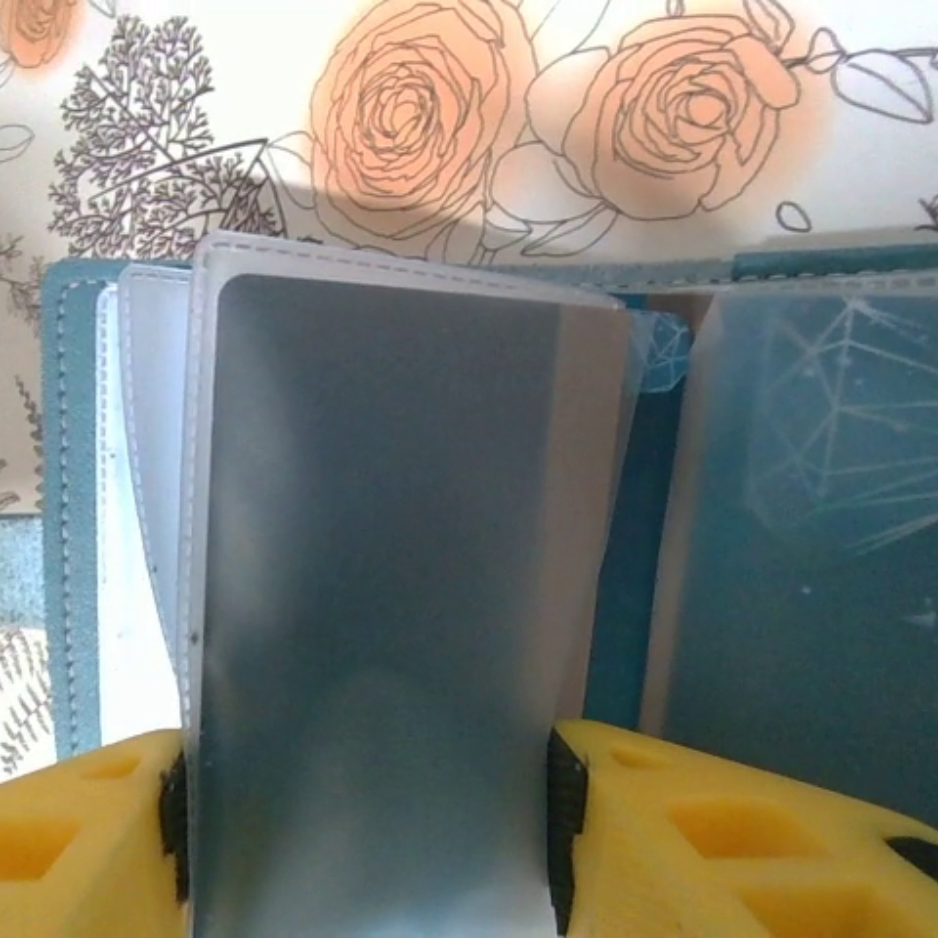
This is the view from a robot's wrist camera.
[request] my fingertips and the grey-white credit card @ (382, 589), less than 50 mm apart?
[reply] Yes
